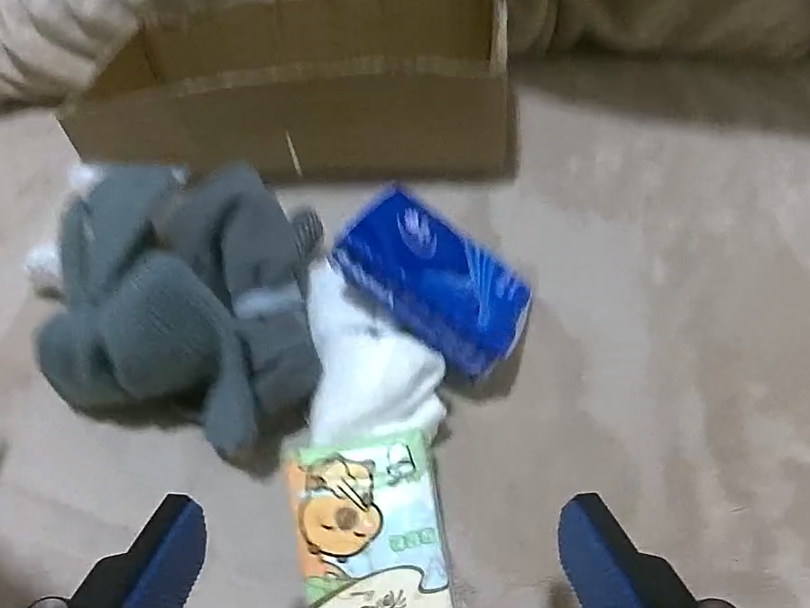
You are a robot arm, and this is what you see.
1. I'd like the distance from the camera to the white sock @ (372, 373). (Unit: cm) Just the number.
19.1
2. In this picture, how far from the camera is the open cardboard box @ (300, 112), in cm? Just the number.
25.7
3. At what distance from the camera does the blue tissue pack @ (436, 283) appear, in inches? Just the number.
7.8
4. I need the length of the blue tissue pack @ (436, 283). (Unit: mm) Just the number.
75
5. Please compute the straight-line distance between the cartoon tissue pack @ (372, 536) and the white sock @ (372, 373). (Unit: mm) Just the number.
57
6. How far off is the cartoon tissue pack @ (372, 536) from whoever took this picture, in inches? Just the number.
6.3
